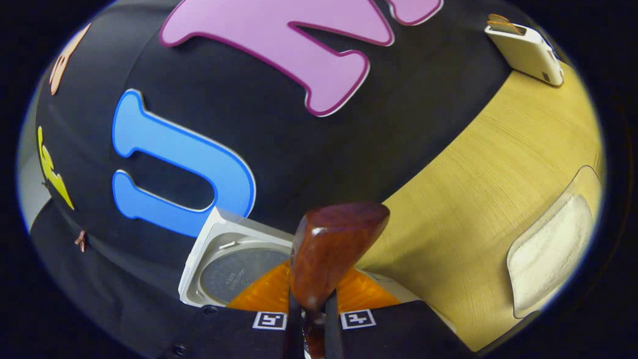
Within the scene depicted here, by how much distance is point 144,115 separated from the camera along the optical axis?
0.191m

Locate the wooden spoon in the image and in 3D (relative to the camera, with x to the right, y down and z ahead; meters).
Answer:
(332, 249), at (0.006, 0.032, 0.074)

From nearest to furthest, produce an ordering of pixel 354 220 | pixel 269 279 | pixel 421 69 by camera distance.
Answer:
pixel 354 220, pixel 269 279, pixel 421 69

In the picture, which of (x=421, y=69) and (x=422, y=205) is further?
(x=422, y=205)

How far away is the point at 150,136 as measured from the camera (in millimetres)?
213

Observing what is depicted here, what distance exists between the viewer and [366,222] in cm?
7.5

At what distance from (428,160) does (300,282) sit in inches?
20.15

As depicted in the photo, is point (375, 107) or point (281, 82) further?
point (375, 107)

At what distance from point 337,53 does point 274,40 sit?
9.0cm

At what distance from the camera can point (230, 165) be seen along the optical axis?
291 millimetres

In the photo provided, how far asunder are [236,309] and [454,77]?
0.522 m

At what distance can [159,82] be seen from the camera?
0.582ft

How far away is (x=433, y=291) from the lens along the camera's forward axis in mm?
301

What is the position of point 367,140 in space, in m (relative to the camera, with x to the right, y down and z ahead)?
(0.092, -0.083, 0.358)

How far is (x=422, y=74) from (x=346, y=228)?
1.229 ft

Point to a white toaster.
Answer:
[525,52]

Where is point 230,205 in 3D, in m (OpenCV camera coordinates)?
(-0.161, 0.054, 0.331)

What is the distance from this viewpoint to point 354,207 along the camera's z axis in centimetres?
8.3

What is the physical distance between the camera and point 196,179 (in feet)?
0.929
